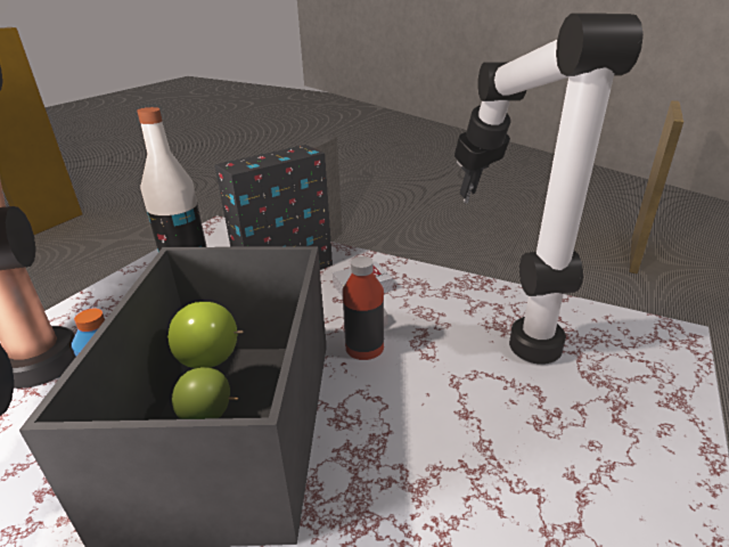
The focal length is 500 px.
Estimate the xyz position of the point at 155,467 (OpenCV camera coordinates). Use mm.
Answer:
(-175, 164, 439)

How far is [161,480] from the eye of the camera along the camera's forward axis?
448mm

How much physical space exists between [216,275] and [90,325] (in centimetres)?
15.5

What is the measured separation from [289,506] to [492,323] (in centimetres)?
44.4

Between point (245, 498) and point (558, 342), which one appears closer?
point (245, 498)

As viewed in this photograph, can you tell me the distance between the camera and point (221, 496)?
1.505ft

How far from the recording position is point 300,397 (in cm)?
52.1

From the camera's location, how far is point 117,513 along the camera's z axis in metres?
0.474

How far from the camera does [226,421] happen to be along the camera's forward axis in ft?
1.361

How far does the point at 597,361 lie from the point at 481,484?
284 millimetres

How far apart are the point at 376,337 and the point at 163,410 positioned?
11.31 inches

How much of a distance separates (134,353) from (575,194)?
21.29 inches

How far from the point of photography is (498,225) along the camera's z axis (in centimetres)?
266.1

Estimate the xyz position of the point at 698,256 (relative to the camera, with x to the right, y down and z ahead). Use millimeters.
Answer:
(1652, -82, 2314)

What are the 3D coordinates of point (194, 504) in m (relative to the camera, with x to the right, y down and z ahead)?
(-0.152, 0.208, 0.465)

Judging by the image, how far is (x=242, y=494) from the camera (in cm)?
45.7

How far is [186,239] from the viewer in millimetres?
835

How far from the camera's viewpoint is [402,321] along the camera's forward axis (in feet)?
2.619

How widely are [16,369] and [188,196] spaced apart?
32.5cm
